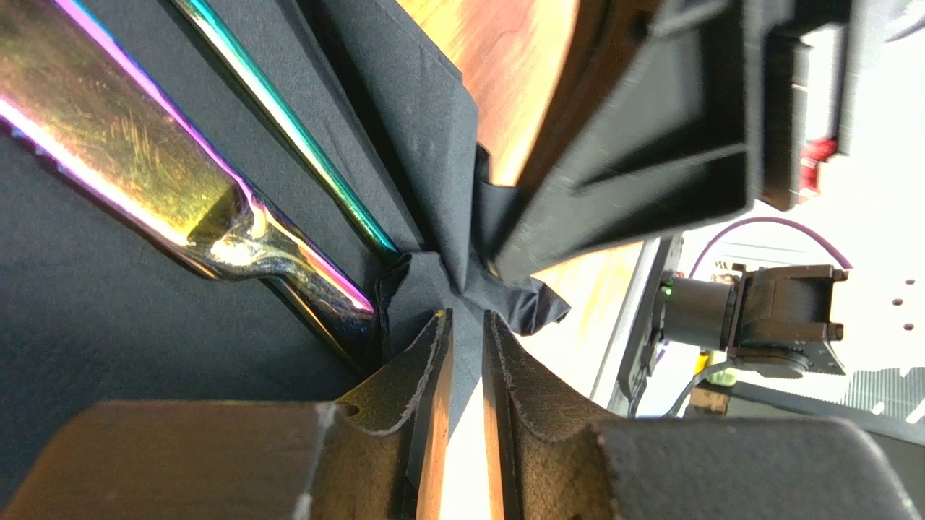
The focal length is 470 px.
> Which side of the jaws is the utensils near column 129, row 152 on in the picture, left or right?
left
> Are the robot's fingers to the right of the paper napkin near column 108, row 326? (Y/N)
Y
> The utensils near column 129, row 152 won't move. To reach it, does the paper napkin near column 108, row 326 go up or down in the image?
up
